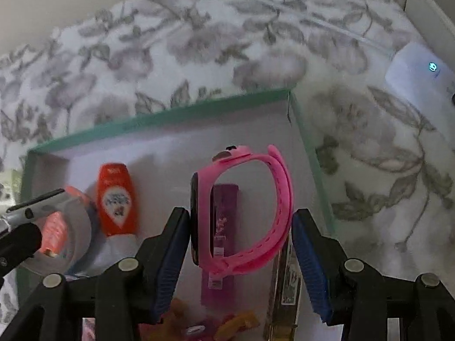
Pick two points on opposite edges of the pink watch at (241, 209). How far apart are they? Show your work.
Real size ≈ 6.3 cm
Opposite edges: (241, 145), (241, 273)
Size in the image = 273 - 145 = 128 px
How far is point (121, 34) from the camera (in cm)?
28.5
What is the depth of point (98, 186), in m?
0.17
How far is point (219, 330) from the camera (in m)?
0.12
